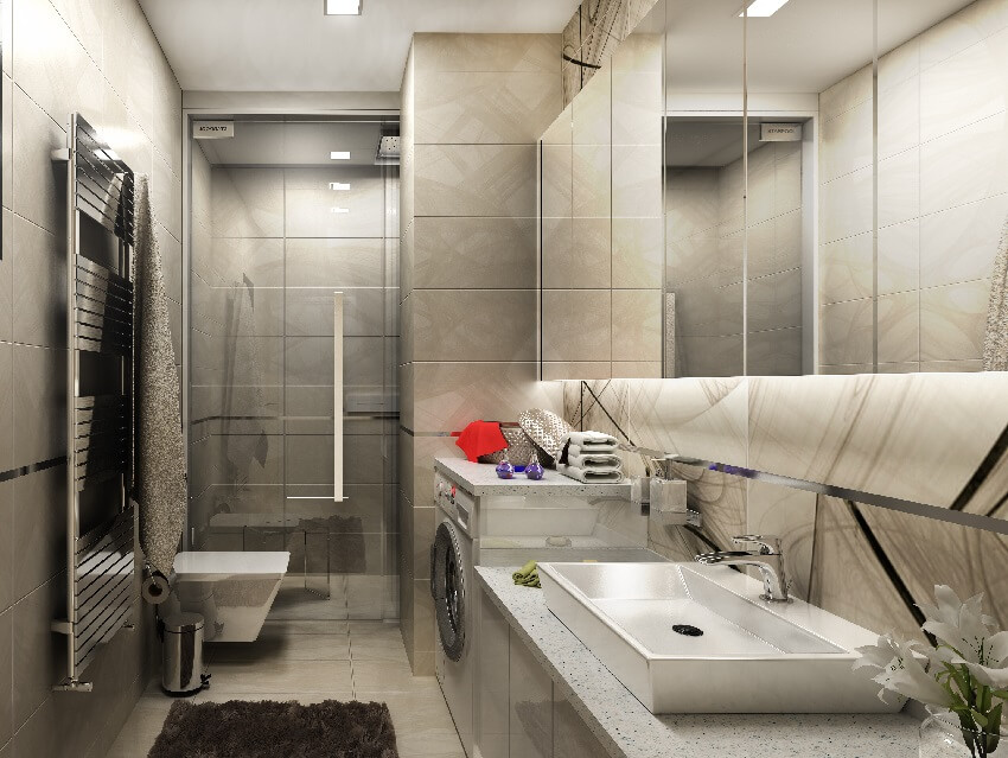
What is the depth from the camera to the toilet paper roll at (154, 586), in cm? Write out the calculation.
Edge pixels: (156, 570), (156, 605)
Physical size across the view ≈ 12.5 cm
Apparent size = 605 - 570 = 35 px
Focal length ≈ 780 px
Depth = focal length × physical size / apparent size = 780 × 12.5 / 35 = 278.6 cm
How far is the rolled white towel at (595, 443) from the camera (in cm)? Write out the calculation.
Edge pixels: (567, 439), (617, 443)
Physical size across the view ≈ 16.7 cm
Apparent size = √((617 - 567)² + (443 - 439)²) = 50 px
Depth = focal length × physical size / apparent size = 780 × 16.7 / 50 = 260.5 cm
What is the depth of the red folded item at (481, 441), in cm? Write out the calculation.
Edge pixels: (456, 445), (500, 427)
Physical size across the view ≈ 19.4 cm
Apparent size = √((500 - 456)² + (445 - 427)²) = 48 px
Depth = focal length × physical size / apparent size = 780 × 19.4 / 48 = 315.2 cm
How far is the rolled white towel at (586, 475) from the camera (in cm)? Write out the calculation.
Edge pixels: (559, 471), (622, 474)
Physical size across the view ≈ 20.5 cm
Apparent size = √((622 - 559)² + (474 - 471)²) = 63 px
Depth = focal length × physical size / apparent size = 780 × 20.5 / 63 = 253.8 cm
